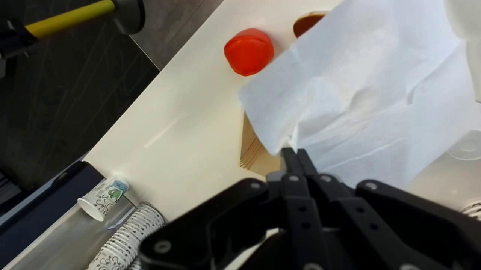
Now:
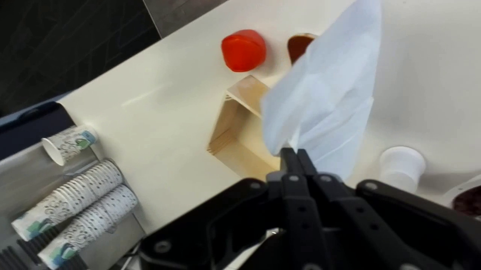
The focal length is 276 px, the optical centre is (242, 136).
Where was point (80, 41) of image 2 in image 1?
[90, 100]
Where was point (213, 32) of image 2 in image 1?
[213, 44]
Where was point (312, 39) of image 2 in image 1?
[320, 16]
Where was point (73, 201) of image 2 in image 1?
[121, 253]
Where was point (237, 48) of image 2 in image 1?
[241, 50]
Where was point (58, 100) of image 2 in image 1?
[83, 159]
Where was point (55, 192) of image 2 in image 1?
[103, 249]
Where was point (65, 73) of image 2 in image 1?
[85, 133]
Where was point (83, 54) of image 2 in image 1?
[96, 111]
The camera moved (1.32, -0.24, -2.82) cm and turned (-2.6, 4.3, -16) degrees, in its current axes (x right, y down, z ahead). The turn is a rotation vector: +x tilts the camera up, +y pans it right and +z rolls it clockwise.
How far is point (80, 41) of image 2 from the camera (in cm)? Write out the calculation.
Same point in image 1: (90, 100)
Lens distortion: small
Corrected for the turn = (90, 100) rotated by (2.6, -4.3, 16) degrees = (79, 40)
Parallax in x = 79 - 80 = -1 px, too small to triangulate
Depth by eye: about 239.8 cm
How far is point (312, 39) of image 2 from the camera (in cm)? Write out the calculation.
Same point in image 1: (320, 16)
Lens distortion: small
Corrected for the turn = (320, 16) rotated by (2.6, -4.3, 16) degrees = (331, 27)
Parallax in x = 331 - 312 = 19 px
Pixels from centre = 331 - 242 = 89 px
Depth = (focal length * move right - pixels from centre * move ahead) / parallax = (276 * 1.32 - 89 * (-2.82)) / 19 = (364.32 - (-250.98)) / 19 = 615.3 / 19 = 32.4 cm
